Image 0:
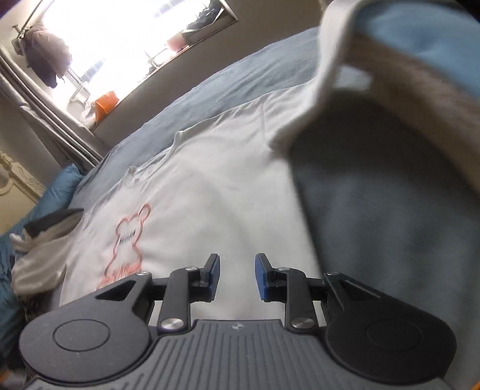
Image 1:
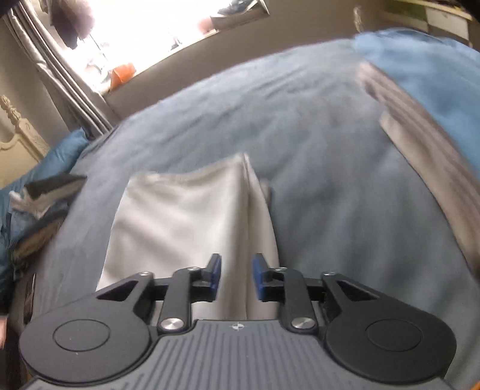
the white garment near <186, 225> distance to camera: 26.6 centimeters.
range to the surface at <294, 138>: 33.1 centimeters.
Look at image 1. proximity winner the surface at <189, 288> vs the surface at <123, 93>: The surface at <189, 288>.
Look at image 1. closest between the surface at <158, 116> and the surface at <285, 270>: The surface at <285, 270>.
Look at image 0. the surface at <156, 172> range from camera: 42.7 centimeters.
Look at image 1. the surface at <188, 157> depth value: 42.0 centimeters.
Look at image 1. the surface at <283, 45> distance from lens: 112.6 centimeters.
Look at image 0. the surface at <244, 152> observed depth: 28.8 centimeters.
